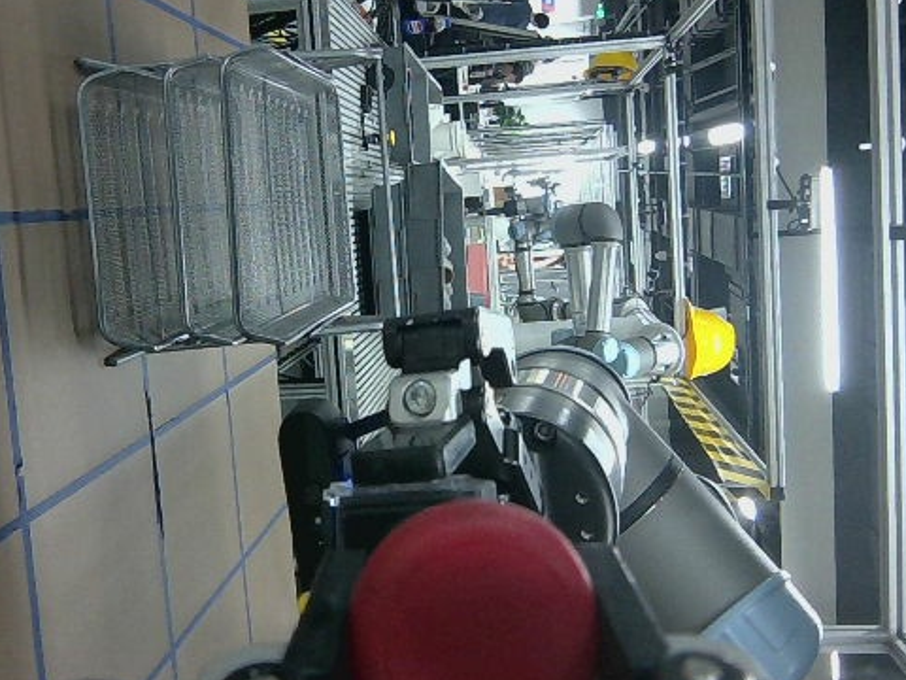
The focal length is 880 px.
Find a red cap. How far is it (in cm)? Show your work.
Pixel: (472, 624)
Edge pixels: (352, 616), (595, 616)
Span in the image = 595 − 352 = 243 px
Actual span ≈ 3.2 cm
Distance = focal length × actual span / span in the image = 880 × 3.2 / 243 = 11.6 cm
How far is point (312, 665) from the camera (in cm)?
10.4
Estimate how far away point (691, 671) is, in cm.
9.5
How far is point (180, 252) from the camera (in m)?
0.807
